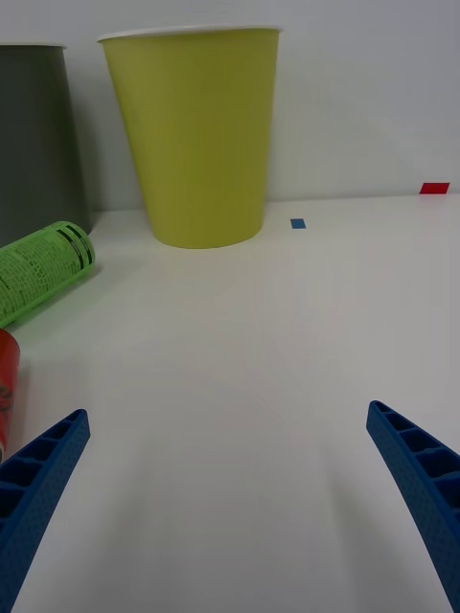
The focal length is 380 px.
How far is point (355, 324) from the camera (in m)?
0.332
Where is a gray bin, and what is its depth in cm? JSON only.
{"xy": [34, 133], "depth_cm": 42.9}
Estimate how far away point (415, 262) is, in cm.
42.3
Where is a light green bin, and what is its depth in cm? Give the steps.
Position in the image: (201, 133)
Edges: (189, 27), (194, 248)
Size in pixels = sqrt((194 - 189)**2 + (248 - 27)**2) = 221 px
True size ~ 22.9 cm
Distance = focal length * true size / size in pixels = 380 * 22.9 / 221 = 39.4 cm
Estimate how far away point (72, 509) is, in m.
0.204
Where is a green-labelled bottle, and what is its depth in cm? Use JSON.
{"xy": [42, 268], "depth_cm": 36.0}
